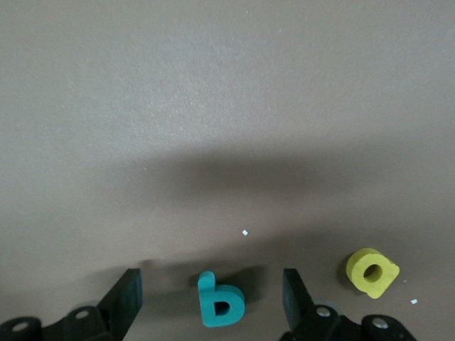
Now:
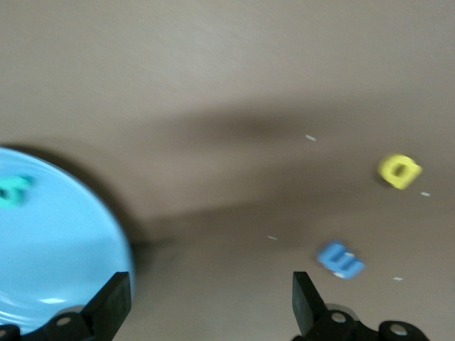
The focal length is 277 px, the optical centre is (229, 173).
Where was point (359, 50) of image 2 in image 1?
[297, 118]
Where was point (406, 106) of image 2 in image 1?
[369, 186]
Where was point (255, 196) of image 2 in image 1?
[176, 313]
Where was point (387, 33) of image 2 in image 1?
[331, 97]
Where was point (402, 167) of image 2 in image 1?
[376, 268]
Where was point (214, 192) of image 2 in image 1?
hidden
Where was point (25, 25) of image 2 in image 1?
out of view
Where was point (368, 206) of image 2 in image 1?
hidden
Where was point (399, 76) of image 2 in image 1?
[354, 148]
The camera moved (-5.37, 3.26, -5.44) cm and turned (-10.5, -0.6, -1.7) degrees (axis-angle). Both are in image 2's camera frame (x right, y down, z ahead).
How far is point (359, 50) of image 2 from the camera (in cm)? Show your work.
Same point in image 1: (297, 118)
Lens distortion: small
With the camera's turn undone = (297, 118) rotated by (10.5, 0.6, 1.7) degrees = (306, 65)
Shift in x = 306 - 359 = -53 px
Pixels from centre = 306 - 229 = 77 px
Depth = (focal length * move right - pixels from centre * move ahead) / shift = (277 * (-5.37) - 77 * (-5.44)) / (-53) = (-1487.49 - (-418.88)) / (-53) = -1068.61 / (-53) = 20.2 cm
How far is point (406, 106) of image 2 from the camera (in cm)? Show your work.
Same point in image 1: (369, 186)
Lens distortion: small
With the camera's turn undone = (369, 186) rotated by (10.5, 0.6, 1.7) degrees = (374, 139)
Shift in y = 139 - 106 = 33 px
Pixels from centre = 139 - 173 = -34 px
Depth = (focal length * move down - pixels from centre * move ahead) / shift = (277 * 3.26 - (-34) * (-5.44)) / 33 = (903.02 - 184.96) / 33 = 718.06 / 33 = 21.8 cm
